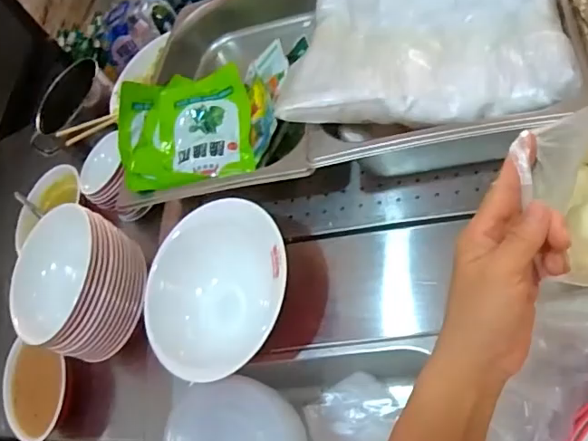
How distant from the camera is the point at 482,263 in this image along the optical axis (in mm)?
307

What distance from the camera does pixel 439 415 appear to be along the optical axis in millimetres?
308

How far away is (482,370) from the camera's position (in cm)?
30.0

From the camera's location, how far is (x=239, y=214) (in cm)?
56.9

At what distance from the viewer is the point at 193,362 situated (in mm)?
559

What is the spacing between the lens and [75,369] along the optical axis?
722 mm

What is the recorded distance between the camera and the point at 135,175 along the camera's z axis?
2.087 ft

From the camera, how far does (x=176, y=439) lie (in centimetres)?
49.9

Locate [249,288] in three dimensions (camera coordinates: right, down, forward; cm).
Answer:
(-4.8, 6.8, 58.0)

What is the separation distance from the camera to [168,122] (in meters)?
0.658

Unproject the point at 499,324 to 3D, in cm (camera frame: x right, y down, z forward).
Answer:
(11.6, 5.9, 29.6)
